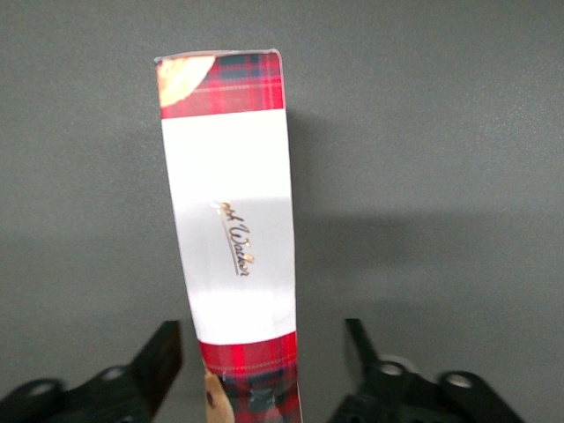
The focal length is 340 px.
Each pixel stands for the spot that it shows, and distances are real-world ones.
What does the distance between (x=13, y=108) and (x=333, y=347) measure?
21.2 cm

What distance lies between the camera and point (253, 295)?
0.114m

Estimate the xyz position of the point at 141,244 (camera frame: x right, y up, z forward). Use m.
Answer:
(-0.077, -0.015, 0.184)

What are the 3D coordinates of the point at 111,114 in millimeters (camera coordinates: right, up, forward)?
(-90, 53, 176)

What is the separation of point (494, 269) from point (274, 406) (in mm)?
140

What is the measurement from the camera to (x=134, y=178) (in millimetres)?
180

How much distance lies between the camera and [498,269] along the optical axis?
0.609 ft

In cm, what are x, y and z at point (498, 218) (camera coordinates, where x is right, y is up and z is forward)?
(11.5, -0.2, 18.2)

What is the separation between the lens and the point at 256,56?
0.103 meters

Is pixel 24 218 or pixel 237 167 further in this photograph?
pixel 24 218

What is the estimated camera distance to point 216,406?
12.4 cm

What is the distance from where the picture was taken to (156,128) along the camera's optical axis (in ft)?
0.583

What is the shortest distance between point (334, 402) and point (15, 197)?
0.682ft

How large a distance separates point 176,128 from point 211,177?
0.018m

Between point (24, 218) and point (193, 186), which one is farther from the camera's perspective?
point (24, 218)

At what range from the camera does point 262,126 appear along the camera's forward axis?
0.105m

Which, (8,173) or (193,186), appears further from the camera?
(8,173)

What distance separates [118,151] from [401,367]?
0.165 m

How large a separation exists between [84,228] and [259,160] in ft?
0.420

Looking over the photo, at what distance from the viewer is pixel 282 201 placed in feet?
0.361

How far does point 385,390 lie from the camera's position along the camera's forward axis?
97 mm
